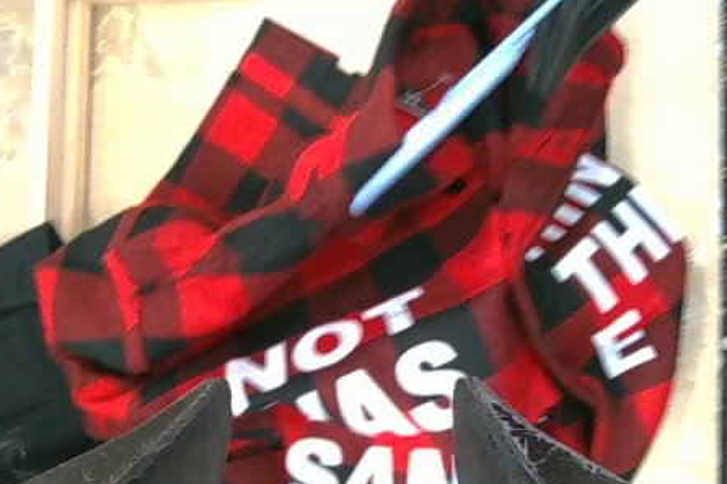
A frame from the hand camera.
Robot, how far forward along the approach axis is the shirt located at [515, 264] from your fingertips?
11.7 centimeters
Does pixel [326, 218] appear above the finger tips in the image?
Yes
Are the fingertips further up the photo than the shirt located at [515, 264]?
No
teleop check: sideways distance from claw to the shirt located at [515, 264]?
Right by 7.1 centimeters
